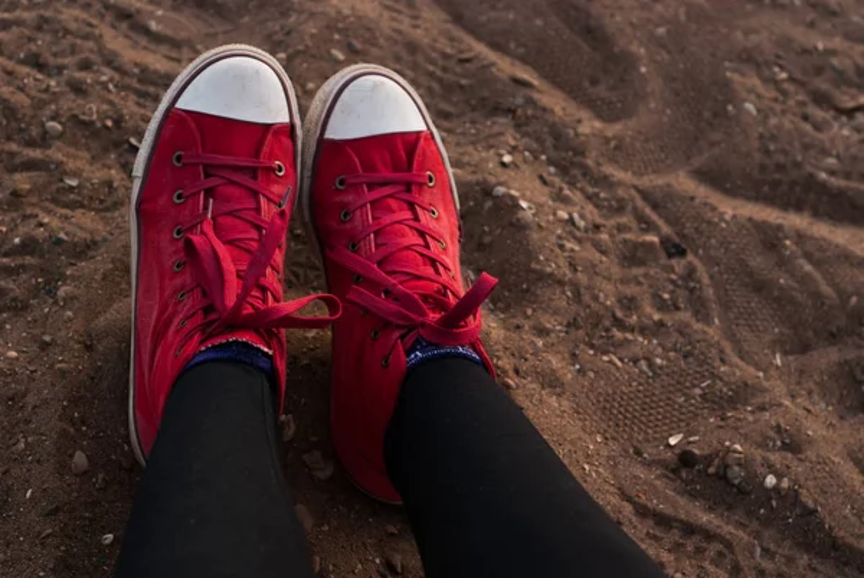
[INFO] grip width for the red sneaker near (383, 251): 0.100 m
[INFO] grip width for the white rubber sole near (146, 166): 0.100 m
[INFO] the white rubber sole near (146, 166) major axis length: 0.254 m
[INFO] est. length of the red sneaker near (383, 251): 0.260 m
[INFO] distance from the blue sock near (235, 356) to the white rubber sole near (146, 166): 0.158 m
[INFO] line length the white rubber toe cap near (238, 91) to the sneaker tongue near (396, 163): 0.107 m
